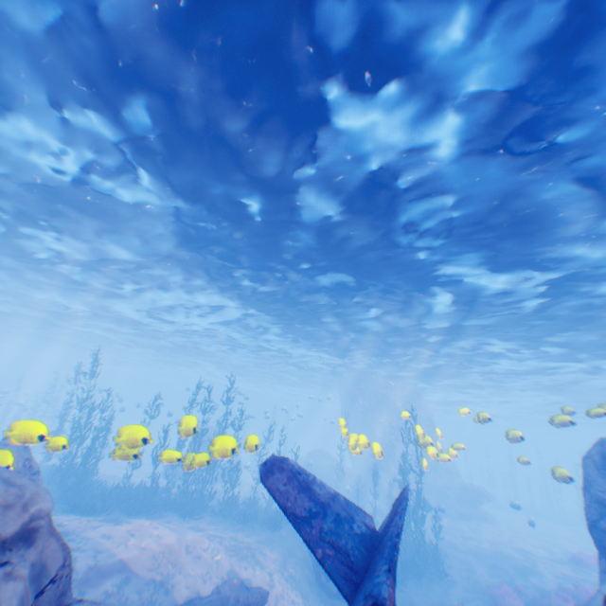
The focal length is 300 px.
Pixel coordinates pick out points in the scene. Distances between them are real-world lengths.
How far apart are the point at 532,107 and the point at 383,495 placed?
33247mm

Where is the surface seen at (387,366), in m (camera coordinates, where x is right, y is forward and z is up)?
(8.82, 31.53, -6.65)

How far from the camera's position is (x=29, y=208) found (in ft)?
45.8

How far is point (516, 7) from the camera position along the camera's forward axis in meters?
5.63

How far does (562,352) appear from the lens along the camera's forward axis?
831 inches

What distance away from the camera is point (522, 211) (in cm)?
1008

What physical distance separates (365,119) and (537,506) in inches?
2589

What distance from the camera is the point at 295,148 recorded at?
356 inches

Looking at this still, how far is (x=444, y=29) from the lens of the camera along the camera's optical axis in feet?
19.9

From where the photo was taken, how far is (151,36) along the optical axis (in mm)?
6898

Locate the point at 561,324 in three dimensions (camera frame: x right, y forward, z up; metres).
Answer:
(14.64, 17.19, -1.21)

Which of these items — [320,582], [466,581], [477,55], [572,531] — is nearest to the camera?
[477,55]

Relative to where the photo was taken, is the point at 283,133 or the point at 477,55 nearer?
the point at 477,55

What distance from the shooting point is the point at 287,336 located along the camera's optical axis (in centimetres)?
2666

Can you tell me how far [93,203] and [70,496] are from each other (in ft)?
49.0

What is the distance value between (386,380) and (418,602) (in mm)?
23282

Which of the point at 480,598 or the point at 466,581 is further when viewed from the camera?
the point at 466,581

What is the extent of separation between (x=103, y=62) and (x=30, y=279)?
21812mm

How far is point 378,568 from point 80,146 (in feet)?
45.2

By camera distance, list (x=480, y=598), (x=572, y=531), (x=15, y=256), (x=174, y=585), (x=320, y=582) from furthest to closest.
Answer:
(x=572, y=531), (x=15, y=256), (x=480, y=598), (x=320, y=582), (x=174, y=585)

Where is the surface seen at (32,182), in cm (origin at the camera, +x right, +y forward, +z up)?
(-1089, 1220, 486)

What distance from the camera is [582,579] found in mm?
16375

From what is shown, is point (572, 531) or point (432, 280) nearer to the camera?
point (432, 280)
